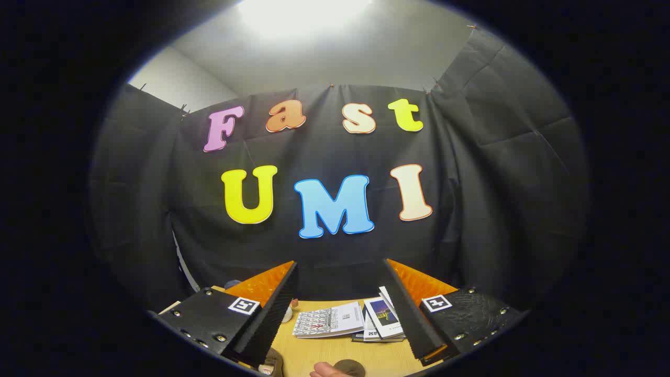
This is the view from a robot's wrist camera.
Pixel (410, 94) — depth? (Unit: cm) Estimated at 83.4 cm.
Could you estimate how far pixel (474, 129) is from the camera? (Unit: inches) It's 20.5 in away.
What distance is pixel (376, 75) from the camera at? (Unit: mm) Roughly 1448 mm from the viewpoint.
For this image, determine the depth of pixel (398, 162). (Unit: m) Roughly 0.763 m from the viewpoint.
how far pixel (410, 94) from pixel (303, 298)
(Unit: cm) Somewhere around 146.3 cm.
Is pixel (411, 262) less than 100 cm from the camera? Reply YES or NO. YES.
